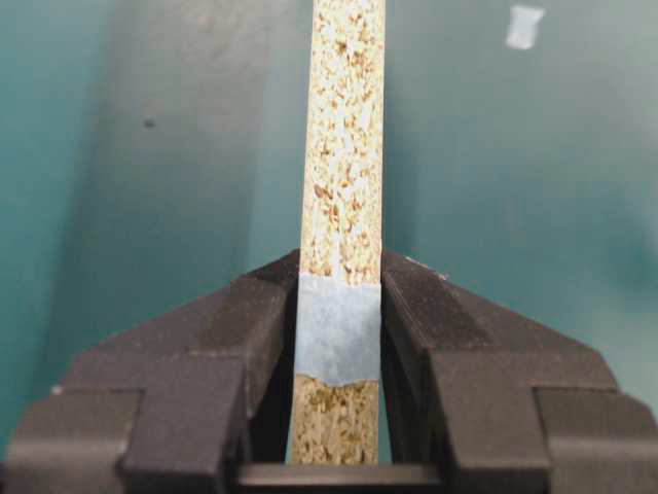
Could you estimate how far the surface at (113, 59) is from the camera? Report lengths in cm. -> 23.1
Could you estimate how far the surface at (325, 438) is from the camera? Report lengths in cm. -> 11.5
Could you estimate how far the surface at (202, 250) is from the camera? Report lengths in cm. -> 21.6
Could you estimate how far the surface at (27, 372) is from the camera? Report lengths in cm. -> 20.6
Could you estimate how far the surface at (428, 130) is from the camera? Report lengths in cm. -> 22.7
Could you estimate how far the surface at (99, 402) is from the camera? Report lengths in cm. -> 7.5
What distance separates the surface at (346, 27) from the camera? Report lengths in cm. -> 13.5
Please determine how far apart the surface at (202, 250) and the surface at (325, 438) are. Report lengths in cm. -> 11.3
